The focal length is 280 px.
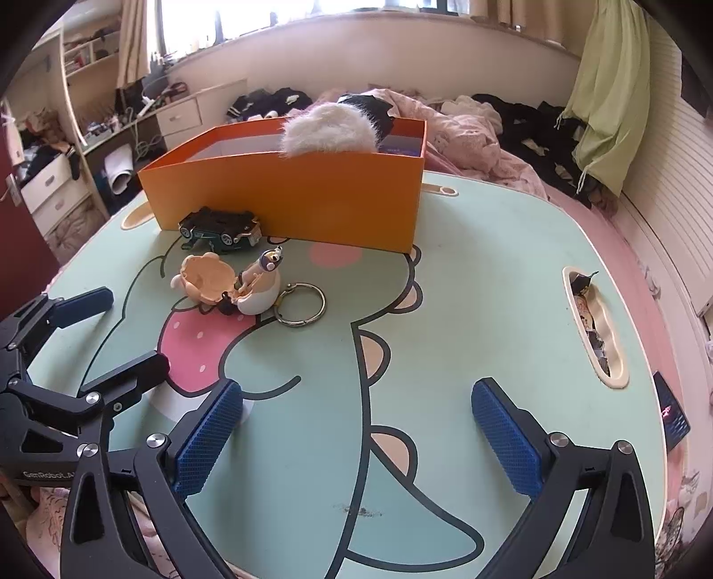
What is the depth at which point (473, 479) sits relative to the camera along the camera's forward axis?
0.087 m

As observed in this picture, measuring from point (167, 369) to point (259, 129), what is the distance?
25.6 centimetres

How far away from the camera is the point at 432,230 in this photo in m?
0.198

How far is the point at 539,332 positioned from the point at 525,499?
0.094 meters

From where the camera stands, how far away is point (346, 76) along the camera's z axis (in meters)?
1.023

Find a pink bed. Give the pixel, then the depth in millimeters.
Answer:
[463,128], 537 millimeters

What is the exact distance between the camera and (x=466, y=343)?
0.433ft

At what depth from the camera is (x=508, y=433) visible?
0.239ft

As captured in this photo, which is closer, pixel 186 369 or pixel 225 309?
pixel 186 369

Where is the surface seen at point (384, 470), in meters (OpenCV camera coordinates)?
(0.011, 0.066, 0.093)

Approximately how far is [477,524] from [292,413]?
9.2 centimetres

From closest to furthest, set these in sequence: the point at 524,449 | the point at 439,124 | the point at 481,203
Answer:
the point at 524,449
the point at 481,203
the point at 439,124

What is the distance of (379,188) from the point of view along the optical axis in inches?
5.73

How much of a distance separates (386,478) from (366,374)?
48mm

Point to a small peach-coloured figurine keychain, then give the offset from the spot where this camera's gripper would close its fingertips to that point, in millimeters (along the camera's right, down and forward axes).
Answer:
[231, 284], offset (-74, -47, 19)

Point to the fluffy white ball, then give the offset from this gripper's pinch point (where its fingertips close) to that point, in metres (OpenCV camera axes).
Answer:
[330, 128], offset (-0.016, -0.133, 0.002)

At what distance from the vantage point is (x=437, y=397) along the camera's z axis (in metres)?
0.114

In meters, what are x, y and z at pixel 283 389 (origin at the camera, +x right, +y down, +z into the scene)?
(-0.033, 0.039, 0.117)

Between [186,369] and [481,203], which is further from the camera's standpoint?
[481,203]

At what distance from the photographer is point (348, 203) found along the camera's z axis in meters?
0.158
